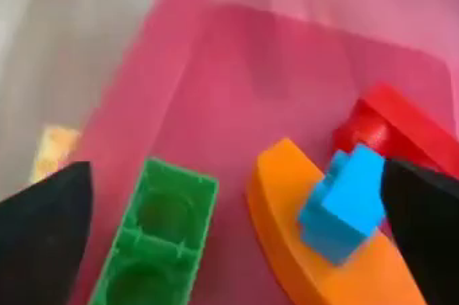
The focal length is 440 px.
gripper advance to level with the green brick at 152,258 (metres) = 0.03
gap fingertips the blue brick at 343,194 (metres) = 0.06
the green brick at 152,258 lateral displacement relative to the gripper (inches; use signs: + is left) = +1
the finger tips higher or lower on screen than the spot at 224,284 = higher
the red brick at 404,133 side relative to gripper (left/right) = right
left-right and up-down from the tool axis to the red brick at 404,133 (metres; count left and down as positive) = -0.08, +0.03
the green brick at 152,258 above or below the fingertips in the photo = below
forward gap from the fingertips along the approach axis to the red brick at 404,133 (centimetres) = 10
